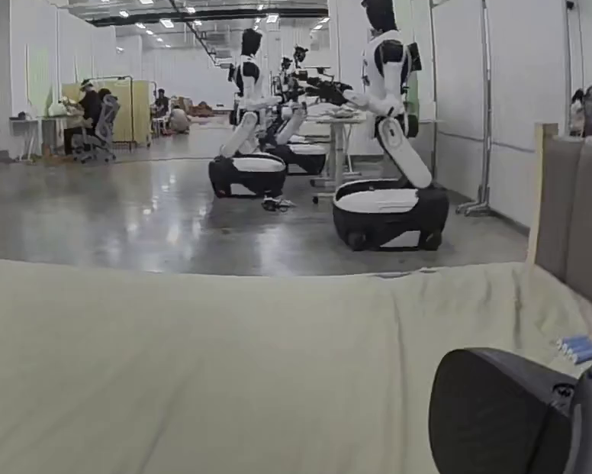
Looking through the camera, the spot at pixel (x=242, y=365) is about 2.3 feet away.
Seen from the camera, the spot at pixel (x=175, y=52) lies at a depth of 23.3 feet.
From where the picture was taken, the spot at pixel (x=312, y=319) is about 2.9 feet away.
